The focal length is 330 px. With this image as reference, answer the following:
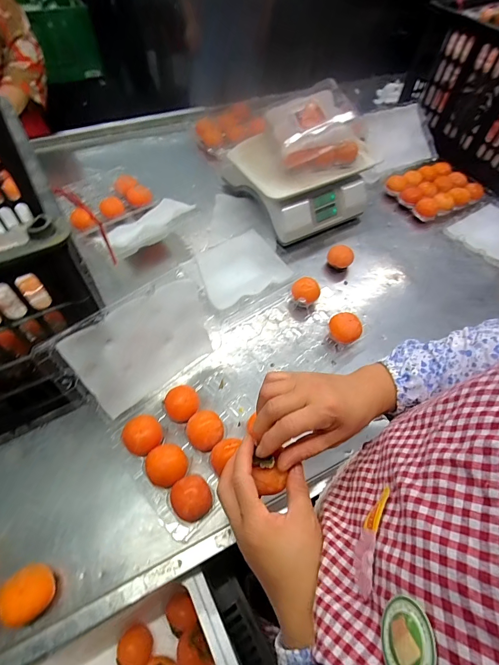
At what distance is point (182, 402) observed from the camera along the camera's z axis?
1.607 ft

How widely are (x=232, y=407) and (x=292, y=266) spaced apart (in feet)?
1.087

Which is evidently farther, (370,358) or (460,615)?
(370,358)

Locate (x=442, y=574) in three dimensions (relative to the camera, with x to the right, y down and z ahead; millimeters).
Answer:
(99, 125, 171)

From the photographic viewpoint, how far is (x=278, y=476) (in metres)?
0.317

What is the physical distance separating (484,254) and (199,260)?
24.63 inches

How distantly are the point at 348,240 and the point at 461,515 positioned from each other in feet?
2.164

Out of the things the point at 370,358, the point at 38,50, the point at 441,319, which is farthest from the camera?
the point at 38,50

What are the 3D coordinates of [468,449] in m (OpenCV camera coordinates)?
(0.136, 0.073, 0.206)

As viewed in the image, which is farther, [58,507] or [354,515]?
[58,507]

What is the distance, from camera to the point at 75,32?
122.3 cm

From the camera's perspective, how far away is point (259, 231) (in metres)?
0.730

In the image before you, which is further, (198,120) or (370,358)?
(198,120)

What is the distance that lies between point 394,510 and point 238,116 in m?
1.135

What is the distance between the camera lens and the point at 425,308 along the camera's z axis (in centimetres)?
67.1

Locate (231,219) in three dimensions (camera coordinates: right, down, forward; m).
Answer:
(-0.041, -0.265, 0.781)

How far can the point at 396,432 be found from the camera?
29.5cm

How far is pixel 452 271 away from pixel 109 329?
696 millimetres

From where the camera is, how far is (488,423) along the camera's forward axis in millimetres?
209

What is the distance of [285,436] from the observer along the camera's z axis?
11.68 inches

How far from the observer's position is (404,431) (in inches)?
11.30

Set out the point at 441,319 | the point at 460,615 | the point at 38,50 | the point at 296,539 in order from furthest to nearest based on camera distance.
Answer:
the point at 38,50, the point at 441,319, the point at 296,539, the point at 460,615

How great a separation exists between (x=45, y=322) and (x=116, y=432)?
7.50 inches
